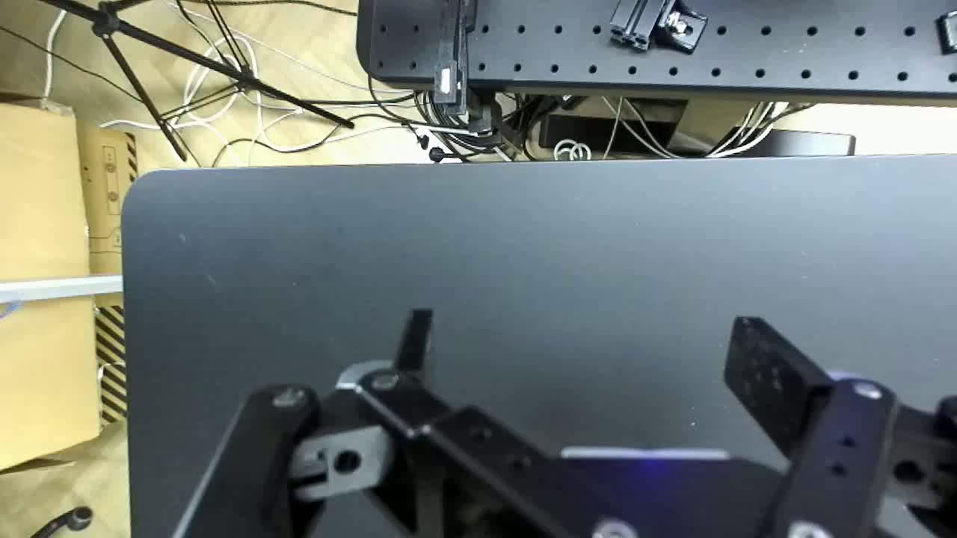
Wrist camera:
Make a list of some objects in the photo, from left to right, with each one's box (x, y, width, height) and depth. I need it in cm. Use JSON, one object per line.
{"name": "cardboard box", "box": [0, 104, 100, 365], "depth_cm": 136.2}
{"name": "cardboard box", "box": [79, 124, 59, 183], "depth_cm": 152.6}

